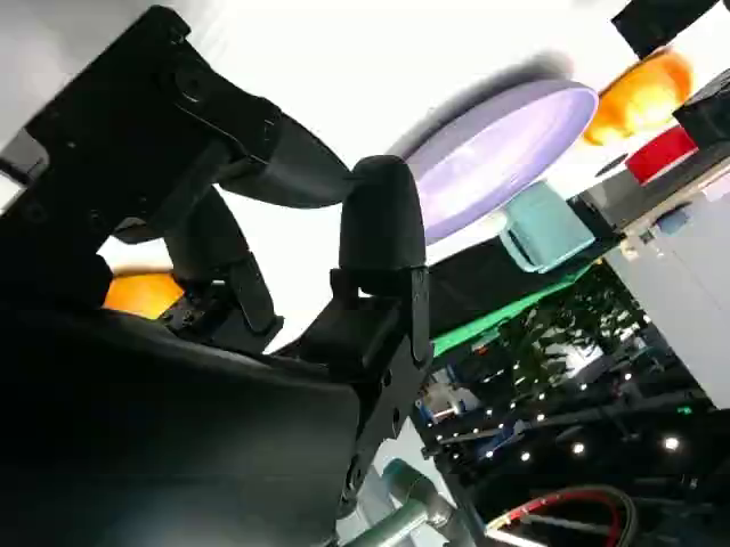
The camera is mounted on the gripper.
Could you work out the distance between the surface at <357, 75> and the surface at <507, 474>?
4.81m
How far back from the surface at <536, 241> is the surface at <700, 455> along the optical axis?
2.81m
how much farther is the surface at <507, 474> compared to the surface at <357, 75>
4.14m
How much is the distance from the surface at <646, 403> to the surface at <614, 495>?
0.91m
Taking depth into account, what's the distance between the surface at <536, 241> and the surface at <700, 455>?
3.91m
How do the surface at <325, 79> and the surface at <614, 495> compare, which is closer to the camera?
the surface at <325, 79>
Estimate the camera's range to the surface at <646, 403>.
3.89m
